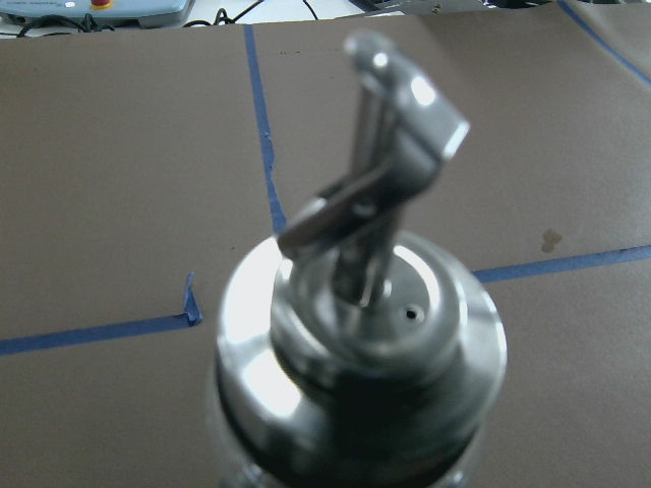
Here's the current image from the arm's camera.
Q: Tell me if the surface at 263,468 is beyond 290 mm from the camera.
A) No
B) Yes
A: A
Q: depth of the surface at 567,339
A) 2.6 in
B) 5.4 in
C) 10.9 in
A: C
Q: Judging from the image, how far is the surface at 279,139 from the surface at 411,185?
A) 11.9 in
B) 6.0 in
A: A
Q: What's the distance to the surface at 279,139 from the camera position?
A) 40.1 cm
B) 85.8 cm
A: A
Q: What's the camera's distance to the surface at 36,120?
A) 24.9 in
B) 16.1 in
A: B
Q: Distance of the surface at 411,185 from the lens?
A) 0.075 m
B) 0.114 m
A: B
